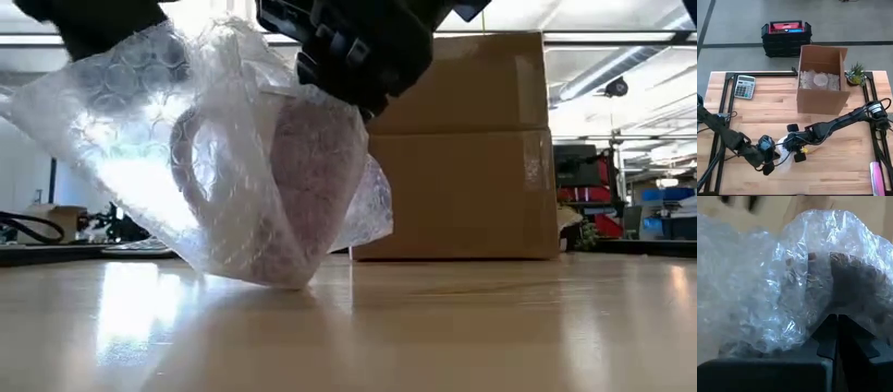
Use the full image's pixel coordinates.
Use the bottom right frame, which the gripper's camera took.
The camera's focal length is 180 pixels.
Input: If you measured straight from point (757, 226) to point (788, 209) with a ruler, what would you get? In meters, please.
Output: 0.035
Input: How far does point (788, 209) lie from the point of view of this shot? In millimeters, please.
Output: 181
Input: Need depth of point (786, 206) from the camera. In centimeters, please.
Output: 18.2
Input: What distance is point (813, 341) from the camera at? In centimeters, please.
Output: 6.9
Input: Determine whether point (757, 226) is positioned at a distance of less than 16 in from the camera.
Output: Yes.
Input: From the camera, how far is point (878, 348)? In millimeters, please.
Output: 61
